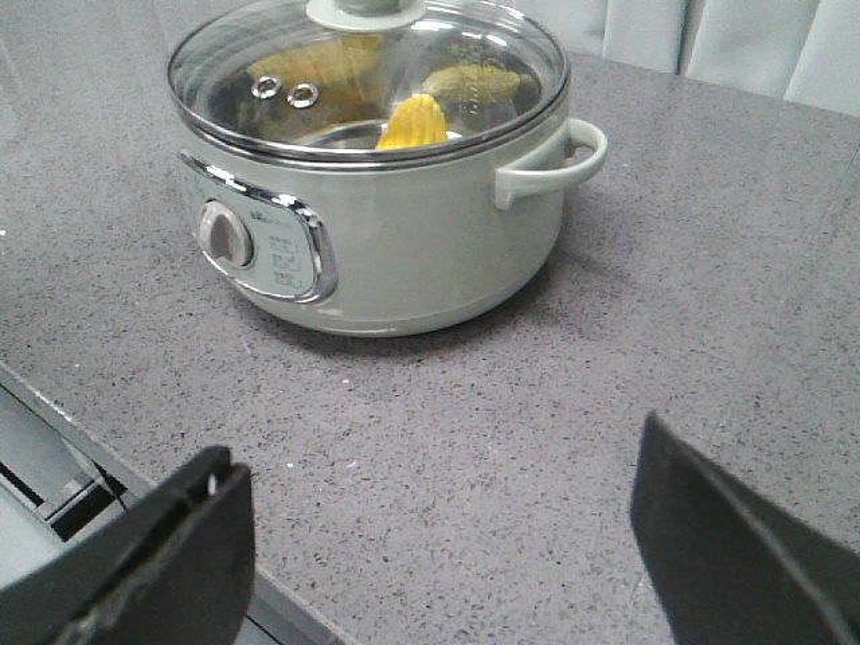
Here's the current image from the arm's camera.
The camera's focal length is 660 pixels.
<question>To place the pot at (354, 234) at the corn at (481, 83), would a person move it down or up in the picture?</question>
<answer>Up.</answer>
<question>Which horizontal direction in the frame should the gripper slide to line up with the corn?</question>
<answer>Right.</answer>
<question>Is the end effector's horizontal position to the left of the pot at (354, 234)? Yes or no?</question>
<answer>No.</answer>
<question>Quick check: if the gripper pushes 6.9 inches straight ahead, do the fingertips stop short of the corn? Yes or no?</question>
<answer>Yes.</answer>
